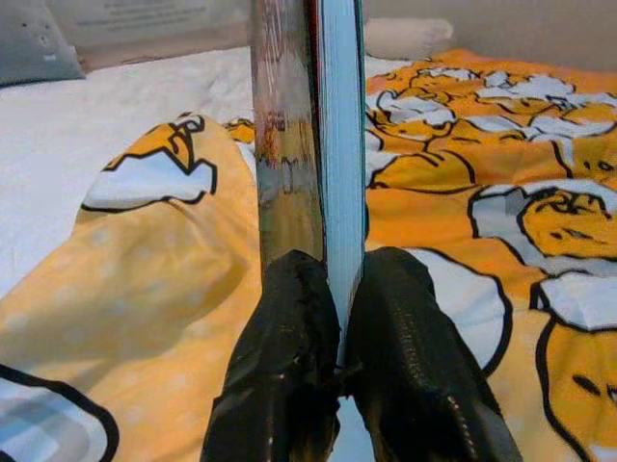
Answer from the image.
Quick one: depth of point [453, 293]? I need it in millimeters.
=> 301 millimeters.
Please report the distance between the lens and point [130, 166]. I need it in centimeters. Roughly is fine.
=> 40 centimeters.
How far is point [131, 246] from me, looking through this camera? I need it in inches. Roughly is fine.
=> 11 inches.
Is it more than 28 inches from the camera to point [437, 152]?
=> No.
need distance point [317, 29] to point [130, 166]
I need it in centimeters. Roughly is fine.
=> 37 centimeters.
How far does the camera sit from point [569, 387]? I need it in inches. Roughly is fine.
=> 9 inches.
